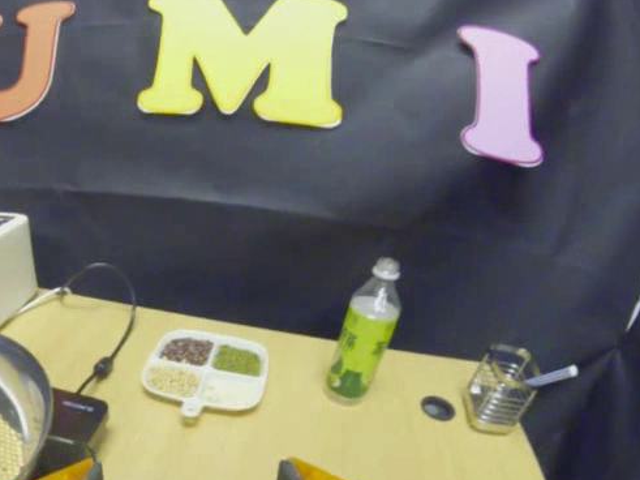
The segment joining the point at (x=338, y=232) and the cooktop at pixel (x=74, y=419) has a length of 55.3cm.
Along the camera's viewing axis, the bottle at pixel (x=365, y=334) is 48.8cm out.
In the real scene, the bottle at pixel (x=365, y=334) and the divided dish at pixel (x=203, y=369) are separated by 21.6cm, point to point.
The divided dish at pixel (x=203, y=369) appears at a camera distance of 50.1cm.
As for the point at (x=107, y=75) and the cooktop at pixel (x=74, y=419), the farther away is the point at (x=107, y=75).
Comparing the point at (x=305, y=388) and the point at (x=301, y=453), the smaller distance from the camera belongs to the point at (x=301, y=453).
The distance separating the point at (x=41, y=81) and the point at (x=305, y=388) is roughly 75.9cm.
